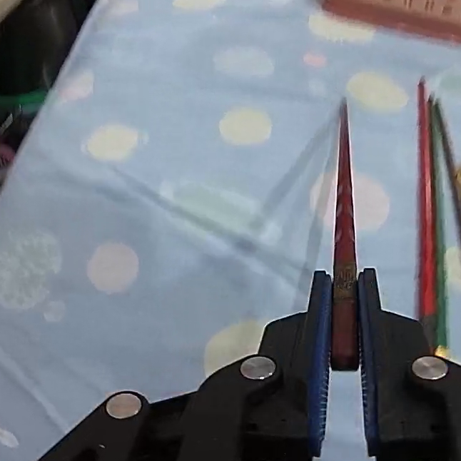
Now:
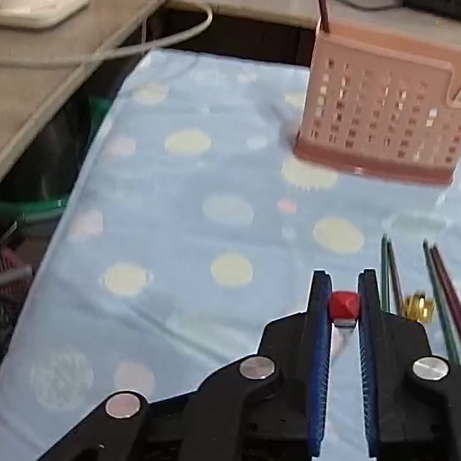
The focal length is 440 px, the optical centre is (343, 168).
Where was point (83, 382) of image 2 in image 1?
[50, 270]
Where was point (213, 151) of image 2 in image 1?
[228, 6]
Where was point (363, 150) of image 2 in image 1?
[404, 4]
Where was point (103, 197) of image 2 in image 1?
[96, 57]
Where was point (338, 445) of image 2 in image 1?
hidden
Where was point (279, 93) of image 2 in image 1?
out of view
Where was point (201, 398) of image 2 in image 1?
on the gripper
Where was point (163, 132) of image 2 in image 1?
out of view
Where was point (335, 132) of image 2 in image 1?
out of view
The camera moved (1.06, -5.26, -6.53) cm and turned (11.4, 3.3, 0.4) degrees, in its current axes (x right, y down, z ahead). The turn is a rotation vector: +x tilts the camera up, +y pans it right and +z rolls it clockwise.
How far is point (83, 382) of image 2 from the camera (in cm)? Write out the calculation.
In image 1: (50, 270)
Lens distortion: too large to triangulate
Depth by eye ~ 23.3 cm
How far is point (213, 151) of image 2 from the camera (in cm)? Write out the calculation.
In image 1: (228, 6)
Lens distortion: too large to triangulate
Depth by eye ~ 45.4 cm
